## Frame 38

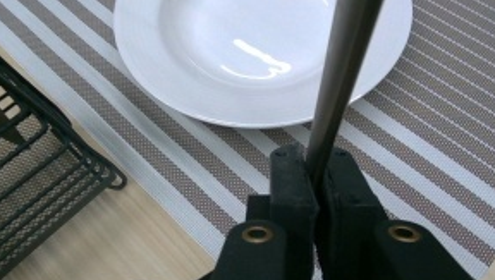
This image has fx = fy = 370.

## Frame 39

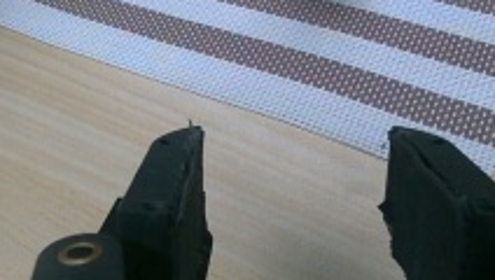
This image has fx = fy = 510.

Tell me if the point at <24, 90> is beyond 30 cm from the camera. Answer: nope
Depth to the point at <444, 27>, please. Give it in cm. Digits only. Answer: 16.0
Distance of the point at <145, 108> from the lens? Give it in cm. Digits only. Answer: 16.4
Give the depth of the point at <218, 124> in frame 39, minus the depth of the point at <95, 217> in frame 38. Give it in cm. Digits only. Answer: -8.9
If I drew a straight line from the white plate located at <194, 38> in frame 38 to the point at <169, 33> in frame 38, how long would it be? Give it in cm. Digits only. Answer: 2.0
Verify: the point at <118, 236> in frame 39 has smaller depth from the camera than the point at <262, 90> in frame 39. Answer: yep
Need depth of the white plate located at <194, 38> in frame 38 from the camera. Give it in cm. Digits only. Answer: 29.1
